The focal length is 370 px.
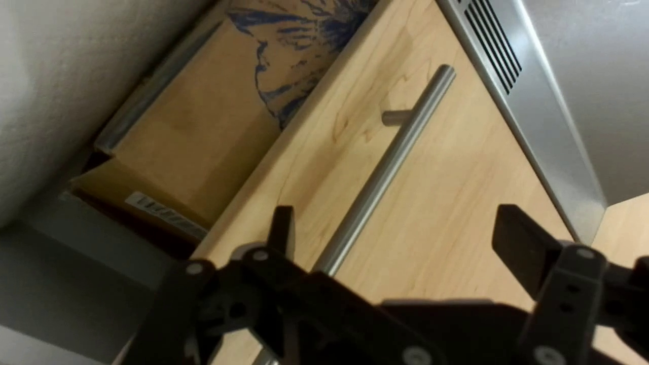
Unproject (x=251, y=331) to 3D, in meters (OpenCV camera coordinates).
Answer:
(-0.023, 0.046, 0.116)

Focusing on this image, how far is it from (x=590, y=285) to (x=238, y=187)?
164 mm

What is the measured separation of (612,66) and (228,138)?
316mm

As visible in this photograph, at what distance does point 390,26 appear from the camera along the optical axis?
23.0cm

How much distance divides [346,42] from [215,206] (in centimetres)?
13.2

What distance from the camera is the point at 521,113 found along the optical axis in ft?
1.02

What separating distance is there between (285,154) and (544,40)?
0.25 meters

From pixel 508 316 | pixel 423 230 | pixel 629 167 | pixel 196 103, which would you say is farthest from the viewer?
pixel 629 167

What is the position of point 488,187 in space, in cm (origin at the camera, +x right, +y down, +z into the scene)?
(13.3, 0.3, 30.7)

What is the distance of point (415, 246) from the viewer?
0.26 metres

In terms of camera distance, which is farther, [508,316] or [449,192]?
[449,192]

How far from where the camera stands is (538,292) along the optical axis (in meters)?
0.13

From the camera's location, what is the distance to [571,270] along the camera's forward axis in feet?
0.35

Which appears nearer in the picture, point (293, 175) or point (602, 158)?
point (293, 175)

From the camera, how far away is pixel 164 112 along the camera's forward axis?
7.29 inches

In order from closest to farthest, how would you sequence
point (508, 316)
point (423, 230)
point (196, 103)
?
1. point (508, 316)
2. point (196, 103)
3. point (423, 230)

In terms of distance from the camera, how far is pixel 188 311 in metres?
0.09

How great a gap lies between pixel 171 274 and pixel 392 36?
0.19 metres

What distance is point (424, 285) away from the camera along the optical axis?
27.3cm

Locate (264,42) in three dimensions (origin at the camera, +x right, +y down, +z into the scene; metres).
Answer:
(-0.035, -0.080, 0.209)

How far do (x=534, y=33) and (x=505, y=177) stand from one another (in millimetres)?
119

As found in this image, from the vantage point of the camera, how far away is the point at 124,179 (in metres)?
0.19

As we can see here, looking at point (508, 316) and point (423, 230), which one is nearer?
point (508, 316)
